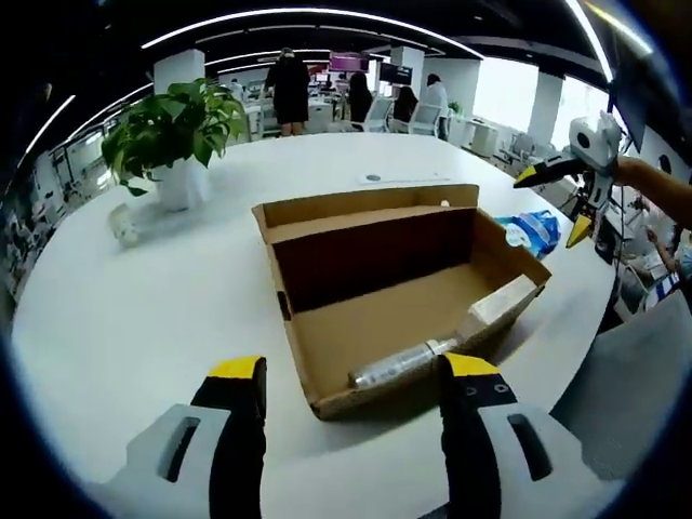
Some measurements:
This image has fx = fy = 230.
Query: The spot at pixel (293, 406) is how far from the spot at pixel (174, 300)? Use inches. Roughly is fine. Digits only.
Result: 9
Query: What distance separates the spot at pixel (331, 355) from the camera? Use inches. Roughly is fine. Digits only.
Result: 9
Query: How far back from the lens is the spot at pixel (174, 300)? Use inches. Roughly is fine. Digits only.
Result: 10
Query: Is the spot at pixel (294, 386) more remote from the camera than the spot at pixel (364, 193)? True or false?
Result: False.
